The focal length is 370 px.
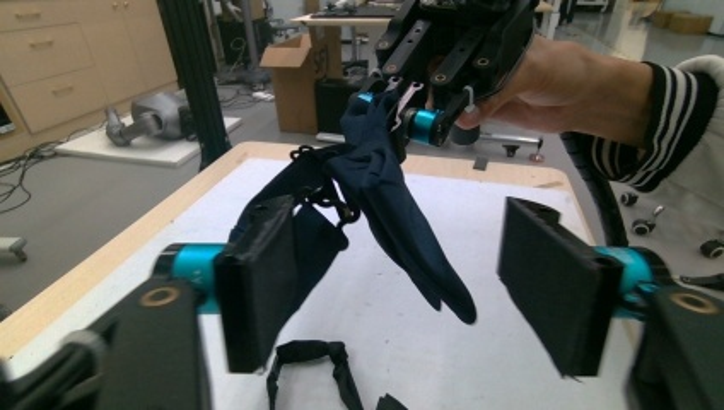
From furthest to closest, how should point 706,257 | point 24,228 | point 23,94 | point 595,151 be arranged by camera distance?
point 23,94 → point 24,228 → point 706,257 → point 595,151

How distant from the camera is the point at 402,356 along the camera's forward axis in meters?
0.306

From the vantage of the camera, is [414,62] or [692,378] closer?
[692,378]

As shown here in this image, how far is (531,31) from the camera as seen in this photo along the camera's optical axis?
19.8cm

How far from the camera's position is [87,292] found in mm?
372

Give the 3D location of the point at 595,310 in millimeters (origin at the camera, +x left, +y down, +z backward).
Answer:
(-43, 19, -67)

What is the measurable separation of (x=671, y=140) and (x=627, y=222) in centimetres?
168.6

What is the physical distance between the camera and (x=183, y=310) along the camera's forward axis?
6.2 centimetres

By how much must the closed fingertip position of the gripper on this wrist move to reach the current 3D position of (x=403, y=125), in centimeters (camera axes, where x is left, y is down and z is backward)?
(-0.9, -4.3, -5.3)

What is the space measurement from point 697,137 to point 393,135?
0.737ft

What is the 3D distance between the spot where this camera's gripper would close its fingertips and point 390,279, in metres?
0.276

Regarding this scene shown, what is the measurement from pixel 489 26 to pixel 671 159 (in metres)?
0.174

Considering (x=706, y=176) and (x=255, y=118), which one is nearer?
(x=706, y=176)

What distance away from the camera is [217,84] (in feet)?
11.478

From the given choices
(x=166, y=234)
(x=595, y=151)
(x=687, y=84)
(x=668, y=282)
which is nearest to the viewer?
(x=668, y=282)

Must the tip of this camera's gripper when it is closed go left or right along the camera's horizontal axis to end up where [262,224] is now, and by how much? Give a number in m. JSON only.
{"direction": "left", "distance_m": 0.033}

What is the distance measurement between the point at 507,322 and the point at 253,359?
30.8 centimetres

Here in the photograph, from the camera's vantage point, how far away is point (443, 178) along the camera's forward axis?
22.06 inches

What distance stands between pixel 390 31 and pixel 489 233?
12.00 inches

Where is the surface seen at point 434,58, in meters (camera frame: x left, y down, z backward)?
(-0.041, -0.084, -0.212)

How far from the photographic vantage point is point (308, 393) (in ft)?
0.920

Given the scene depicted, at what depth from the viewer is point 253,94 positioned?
3210mm

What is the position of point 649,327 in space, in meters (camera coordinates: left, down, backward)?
(-0.048, 0.020, -0.061)

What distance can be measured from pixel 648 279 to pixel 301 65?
2.229m

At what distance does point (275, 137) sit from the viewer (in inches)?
94.03

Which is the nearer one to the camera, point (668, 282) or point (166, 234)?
point (668, 282)

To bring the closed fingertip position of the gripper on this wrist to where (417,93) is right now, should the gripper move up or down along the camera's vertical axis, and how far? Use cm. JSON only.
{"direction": "up", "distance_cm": 5.9}
